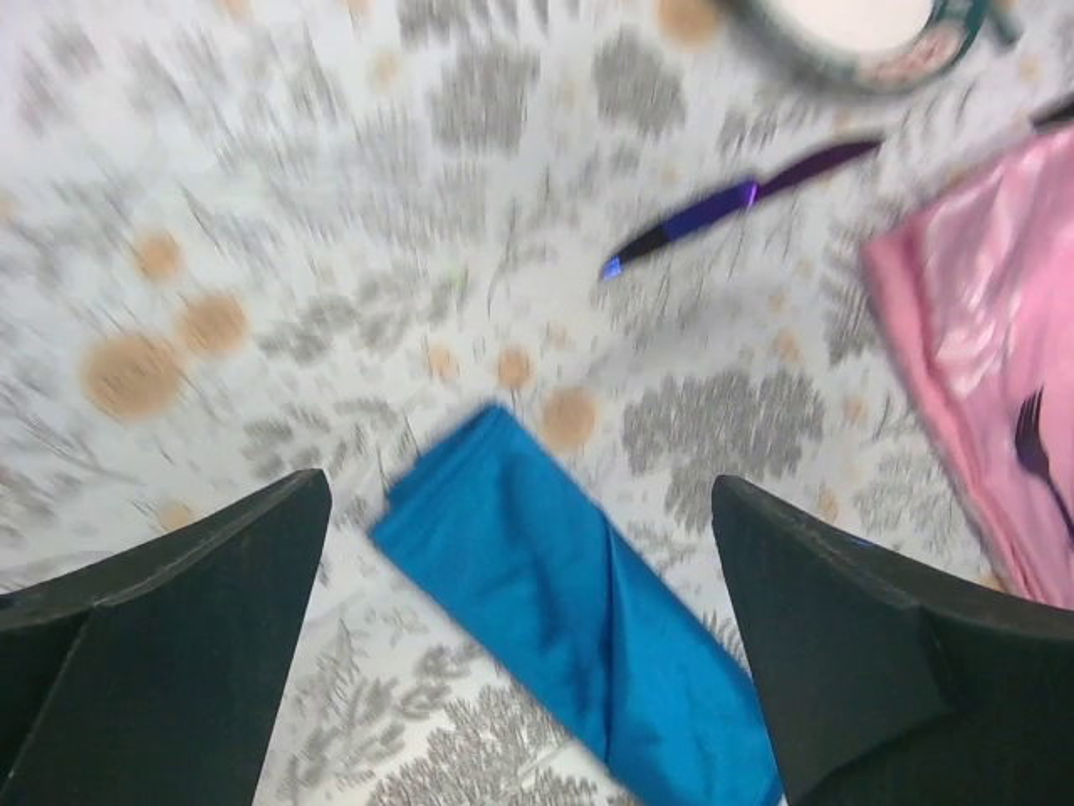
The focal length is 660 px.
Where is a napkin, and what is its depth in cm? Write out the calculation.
Location: (487, 524)
Opposite edges: (533, 692), (656, 576)
Size in the image = sqrt((656 - 533)^2 + (692 - 576)^2) = 169 px
True size ≈ 8.3 cm
Depth = focal length * true size / size in the image = 660 * 8.3 / 169 = 32.4 cm
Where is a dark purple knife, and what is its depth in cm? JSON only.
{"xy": [750, 192], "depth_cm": 38.5}
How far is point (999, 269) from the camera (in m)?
0.41
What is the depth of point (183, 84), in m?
0.30
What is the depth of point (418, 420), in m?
0.32
